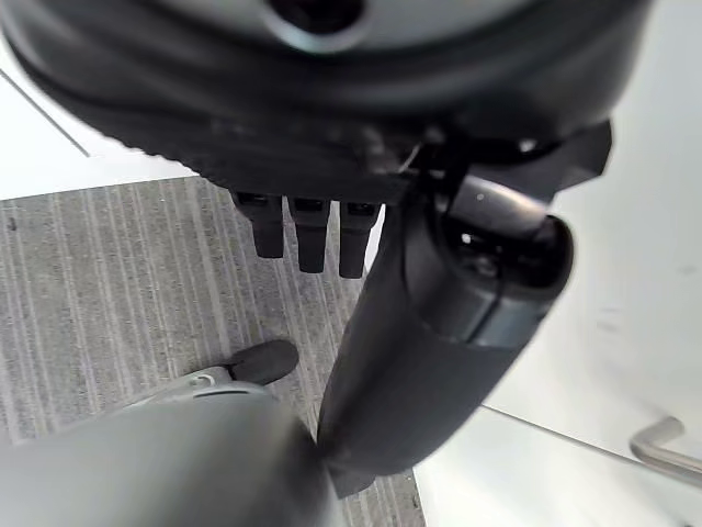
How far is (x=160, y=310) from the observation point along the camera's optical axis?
54.1cm

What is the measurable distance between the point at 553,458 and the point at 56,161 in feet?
2.296

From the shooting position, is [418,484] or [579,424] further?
[418,484]

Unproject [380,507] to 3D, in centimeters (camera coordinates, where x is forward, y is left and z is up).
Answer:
(63.1, -2.6, -43.9)

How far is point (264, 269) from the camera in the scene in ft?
1.895

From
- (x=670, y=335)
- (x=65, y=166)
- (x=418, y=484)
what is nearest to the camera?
(x=670, y=335)

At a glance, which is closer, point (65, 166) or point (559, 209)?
point (559, 209)

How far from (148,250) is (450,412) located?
23.81 inches

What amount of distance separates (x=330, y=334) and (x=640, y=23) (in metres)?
0.574

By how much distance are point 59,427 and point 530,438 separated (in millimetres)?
652

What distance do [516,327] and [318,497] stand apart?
73 mm

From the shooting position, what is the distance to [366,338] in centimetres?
7.0

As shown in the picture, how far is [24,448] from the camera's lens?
0.072 metres

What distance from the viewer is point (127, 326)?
1.737ft

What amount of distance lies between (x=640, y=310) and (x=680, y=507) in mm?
109

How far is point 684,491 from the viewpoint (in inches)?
6.66

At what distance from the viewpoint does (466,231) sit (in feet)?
0.199

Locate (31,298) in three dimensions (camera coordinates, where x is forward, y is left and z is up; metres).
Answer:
(0.501, 0.510, -0.033)

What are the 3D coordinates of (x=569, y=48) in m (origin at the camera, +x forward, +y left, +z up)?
(0.044, -0.027, 0.030)

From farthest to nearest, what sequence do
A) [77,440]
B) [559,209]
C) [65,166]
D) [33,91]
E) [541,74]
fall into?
[65,166], [33,91], [559,209], [77,440], [541,74]

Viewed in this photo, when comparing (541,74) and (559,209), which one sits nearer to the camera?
(541,74)

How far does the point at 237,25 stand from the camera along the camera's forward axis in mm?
41

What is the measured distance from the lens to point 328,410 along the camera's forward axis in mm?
88
